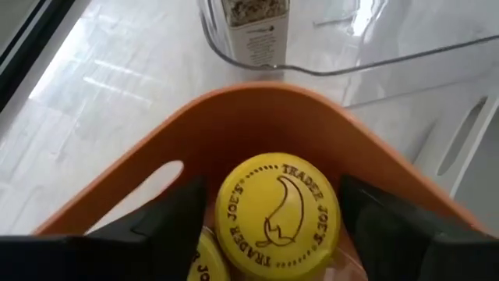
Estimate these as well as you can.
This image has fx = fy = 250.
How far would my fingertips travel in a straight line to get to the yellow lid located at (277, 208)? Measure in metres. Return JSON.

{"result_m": 0.015}

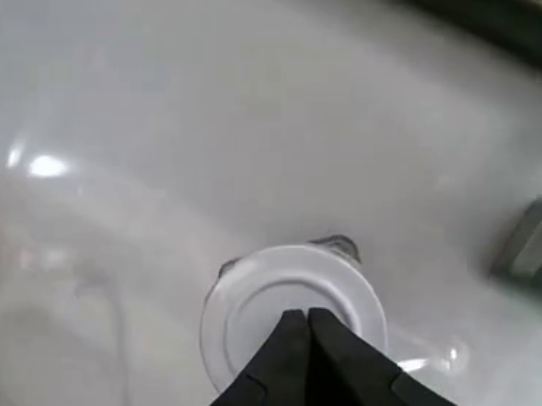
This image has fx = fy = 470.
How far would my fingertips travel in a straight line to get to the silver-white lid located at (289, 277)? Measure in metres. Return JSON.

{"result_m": 0.015}

